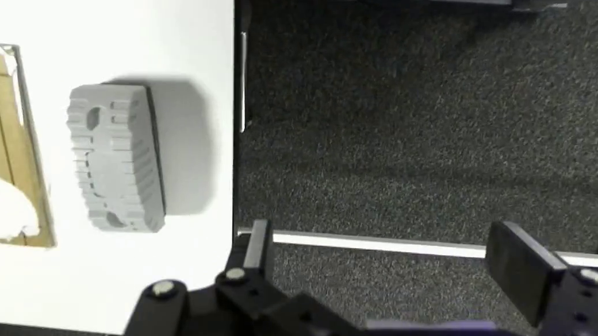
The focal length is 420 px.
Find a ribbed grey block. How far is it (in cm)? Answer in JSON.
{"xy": [113, 155], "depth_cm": 33.2}
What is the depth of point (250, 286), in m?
0.11
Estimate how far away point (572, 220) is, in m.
1.23
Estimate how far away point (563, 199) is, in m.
1.21
